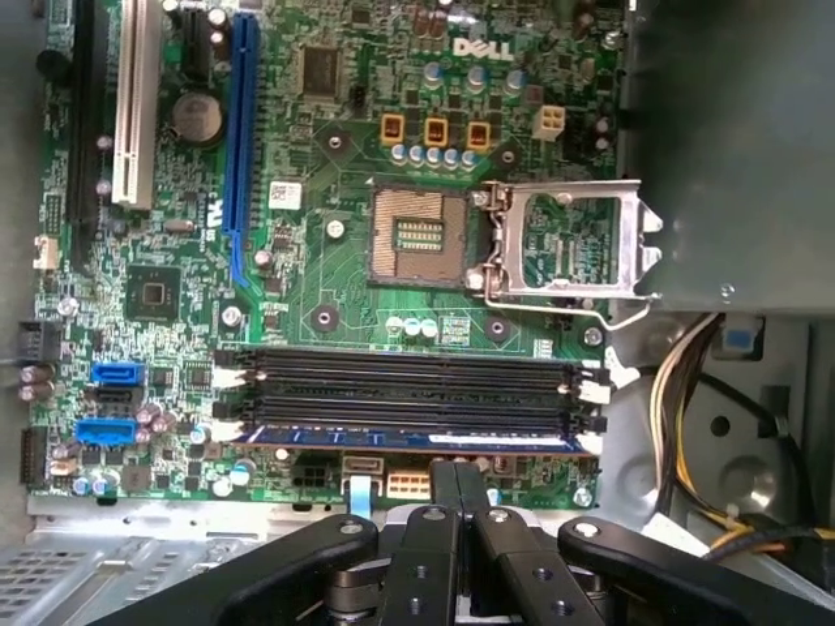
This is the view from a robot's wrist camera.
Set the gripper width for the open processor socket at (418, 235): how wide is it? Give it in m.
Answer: about 0.040 metres
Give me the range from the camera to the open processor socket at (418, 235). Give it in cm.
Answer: about 22.1 centimetres
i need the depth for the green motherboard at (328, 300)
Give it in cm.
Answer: about 22.0 centimetres
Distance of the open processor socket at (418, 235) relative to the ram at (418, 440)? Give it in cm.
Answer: about 8.6 centimetres
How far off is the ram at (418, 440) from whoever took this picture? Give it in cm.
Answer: about 20.5 centimetres
